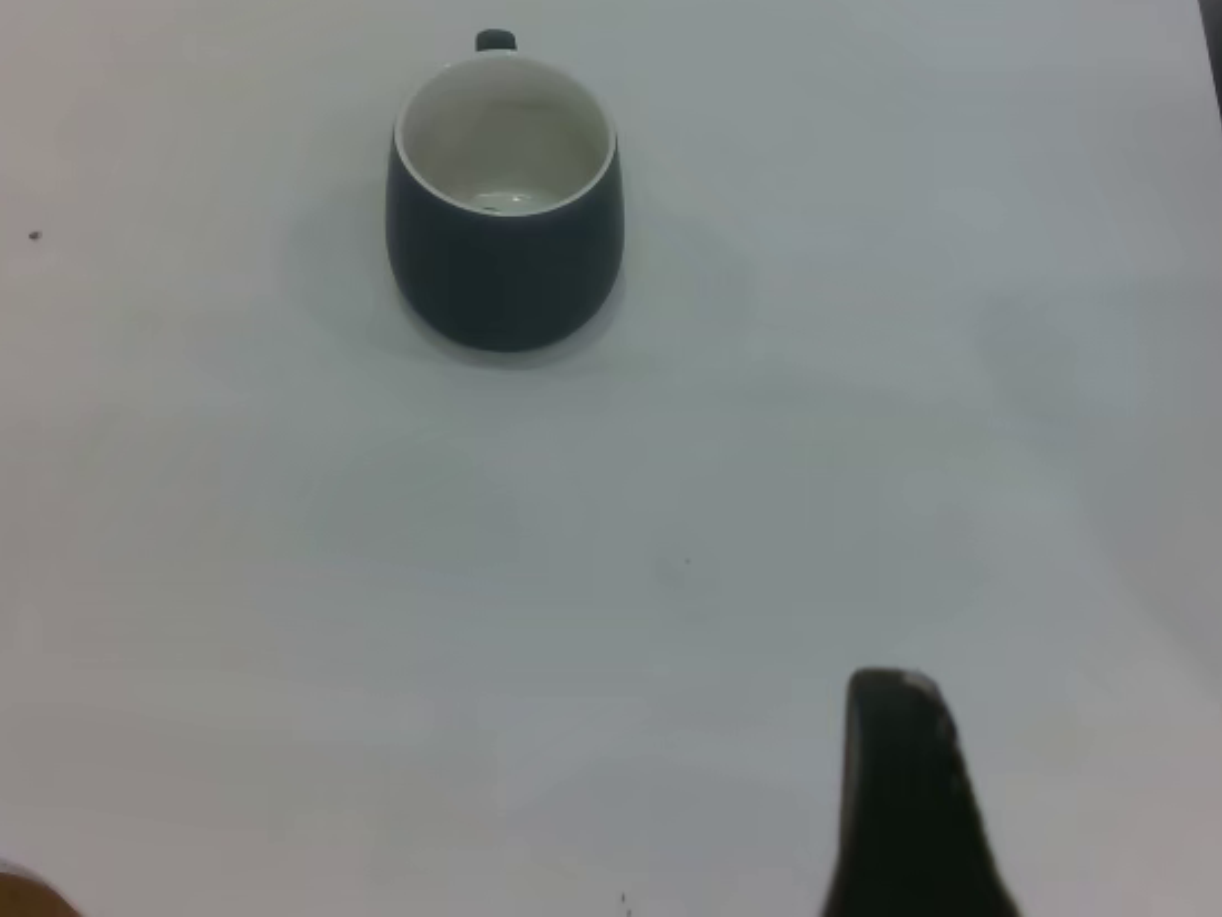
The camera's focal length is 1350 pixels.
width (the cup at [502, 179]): 8.8 centimeters
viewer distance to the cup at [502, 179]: 57.6 centimeters
